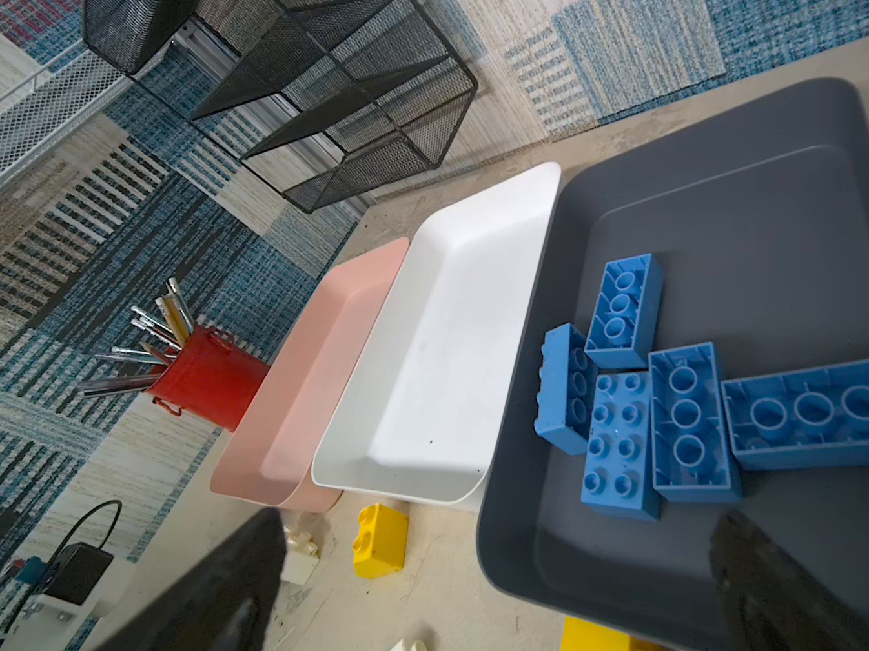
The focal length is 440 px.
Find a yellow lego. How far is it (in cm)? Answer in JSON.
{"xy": [379, 545], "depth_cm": 27.7}
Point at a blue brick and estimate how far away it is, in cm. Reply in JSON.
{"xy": [844, 413], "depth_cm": 16.8}
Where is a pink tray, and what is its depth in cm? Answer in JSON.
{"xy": [268, 457], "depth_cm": 47.7}
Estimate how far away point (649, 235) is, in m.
0.314
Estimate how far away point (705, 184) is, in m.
0.309
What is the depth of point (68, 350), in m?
0.552
